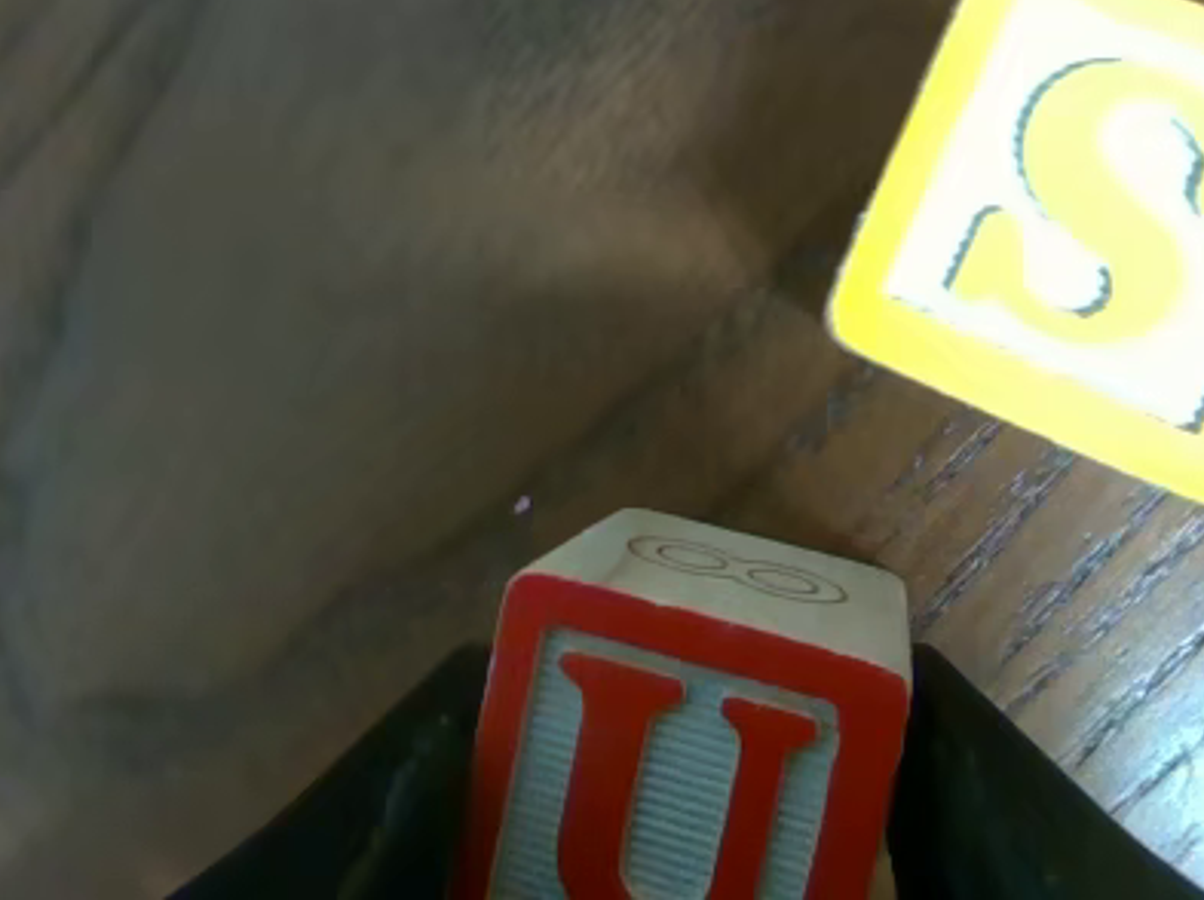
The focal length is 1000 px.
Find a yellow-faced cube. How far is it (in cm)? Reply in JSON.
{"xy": [1141, 185], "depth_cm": 6.6}
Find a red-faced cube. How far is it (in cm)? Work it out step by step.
Position in the image: (696, 699)
Edge pixels: (489, 696), (899, 755)
Apparent span = √((899 − 489)² + (755 − 696)²) = 414 px
Physical span ≈ 2.9 cm
Depth = focal length × physical span ÷ apparent span = 1000 × 2.9 ÷ 414 = 7.0 cm
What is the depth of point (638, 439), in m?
0.104
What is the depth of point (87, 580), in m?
0.118
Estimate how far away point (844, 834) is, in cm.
6.8
